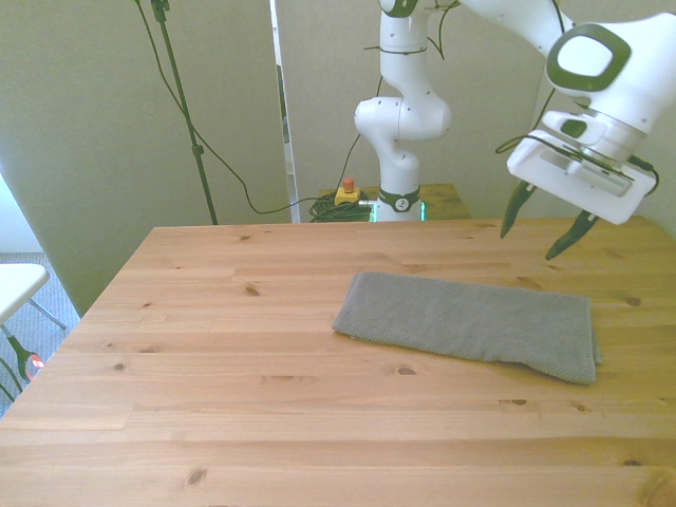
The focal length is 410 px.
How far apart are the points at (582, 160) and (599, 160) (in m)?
0.021
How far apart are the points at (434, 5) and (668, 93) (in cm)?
48.0
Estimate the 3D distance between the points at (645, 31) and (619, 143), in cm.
14.1
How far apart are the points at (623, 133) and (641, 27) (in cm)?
13.4
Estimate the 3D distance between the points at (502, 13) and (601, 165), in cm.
32.0
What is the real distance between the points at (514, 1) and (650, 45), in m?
0.246
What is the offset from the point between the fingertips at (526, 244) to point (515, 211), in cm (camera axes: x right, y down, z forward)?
-3.1, -5.2, -3.0
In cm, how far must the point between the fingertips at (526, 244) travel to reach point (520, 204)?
7.7
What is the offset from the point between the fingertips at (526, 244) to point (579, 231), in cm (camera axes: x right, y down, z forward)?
6.7, -1.9, -3.6
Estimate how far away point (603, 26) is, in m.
0.571
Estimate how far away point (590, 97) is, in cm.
59.0
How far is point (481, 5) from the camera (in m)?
0.704
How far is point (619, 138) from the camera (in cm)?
56.1
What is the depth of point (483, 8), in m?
0.707
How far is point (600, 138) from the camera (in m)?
0.569
